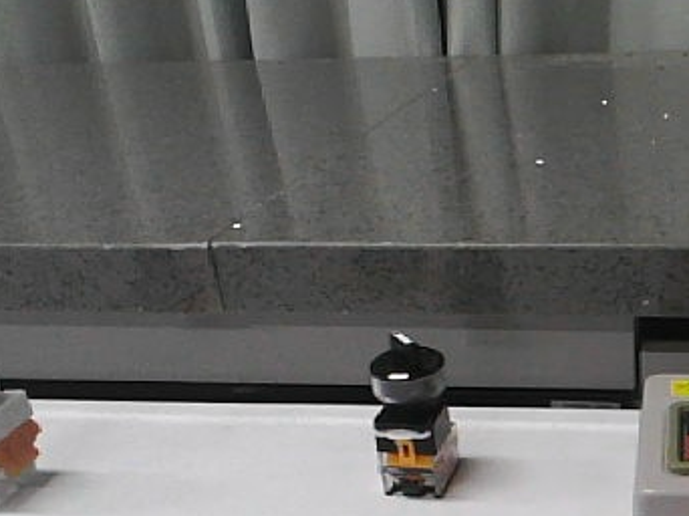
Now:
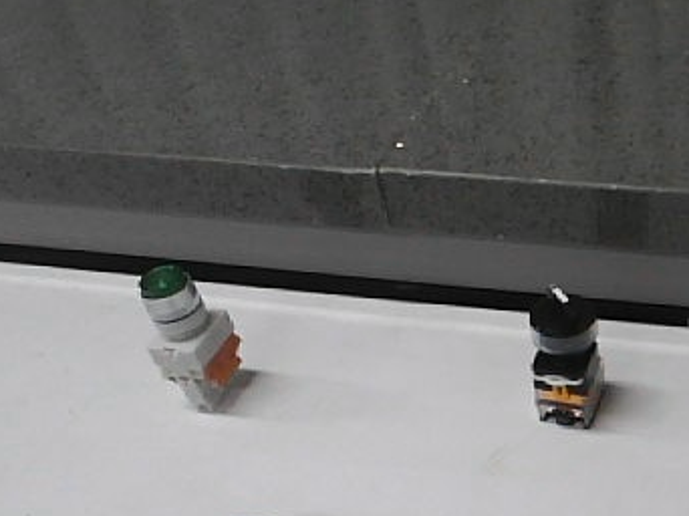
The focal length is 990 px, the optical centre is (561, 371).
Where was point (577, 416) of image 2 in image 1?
[427, 485]
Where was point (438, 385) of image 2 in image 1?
[271, 471]
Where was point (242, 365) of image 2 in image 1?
[41, 462]
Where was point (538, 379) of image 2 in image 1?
[381, 437]
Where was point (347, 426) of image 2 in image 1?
[159, 514]
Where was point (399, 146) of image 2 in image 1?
[237, 226]
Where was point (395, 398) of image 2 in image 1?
[220, 485]
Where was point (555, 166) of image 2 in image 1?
[401, 234]
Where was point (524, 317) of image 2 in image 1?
[374, 408]
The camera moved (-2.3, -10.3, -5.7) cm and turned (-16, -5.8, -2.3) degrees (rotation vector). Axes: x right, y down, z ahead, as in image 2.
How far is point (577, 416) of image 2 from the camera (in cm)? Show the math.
Match in image 1: (427, 485)
Lens distortion: small
With the camera's turn undone = (427, 485) rotated by (16, 5.8, 2.3) degrees = (529, 203)
Parallax in y = 203 − 416 = -213 px
Pixels from centre = 203 − 371 = -168 px
Depth = (focal length × move down − pixels from centre × move ahead) / parallax = (990 × (-10.3) − (-168) × (-5.7)) / (-213) = (-10197 − 957.6) / (-213) = -11154.6 / (-213) = 52.4 cm
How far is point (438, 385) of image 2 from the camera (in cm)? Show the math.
Match in image 1: (271, 471)
Lens distortion: small
With the camera's turn undone = (271, 471) rotated by (16, 5.8, 2.3) degrees = (377, 183)
Parallax in y = 183 − 385 = -202 px
Pixels from centre = 183 − 371 = -188 px
Depth = (focal length × move down − pixels from centre × move ahead) / parallax = (990 × (-10.3) − (-188) × (-5.7)) / (-202) = (-10197 − 1071.6) / (-202) = -11268.6 / (-202) = 55.8 cm
